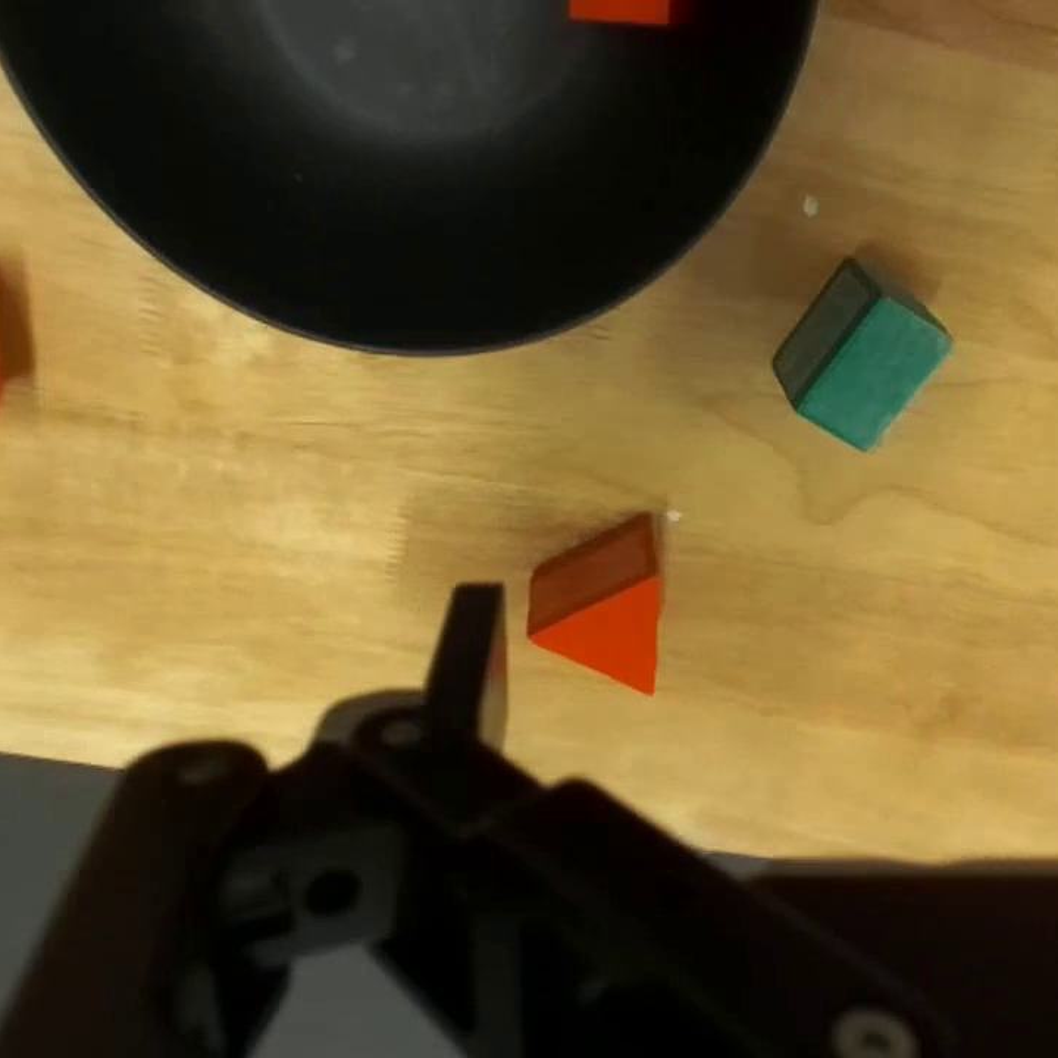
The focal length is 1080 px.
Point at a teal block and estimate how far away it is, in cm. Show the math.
Location: (866, 347)
Opposite edges: (811, 421), (906, 294)
Span in pixels = √((906 − 811)² + (421 − 294)²) = 159 px
True span ≈ 4.2 cm
Depth = focal length × true span / span in pixels = 1080 × 4.2 / 159 = 28.5 cm
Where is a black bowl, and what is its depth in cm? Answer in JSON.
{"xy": [422, 171], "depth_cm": 29.1}
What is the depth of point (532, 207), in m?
0.28
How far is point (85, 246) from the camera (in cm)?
30.4
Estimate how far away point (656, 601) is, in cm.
32.6
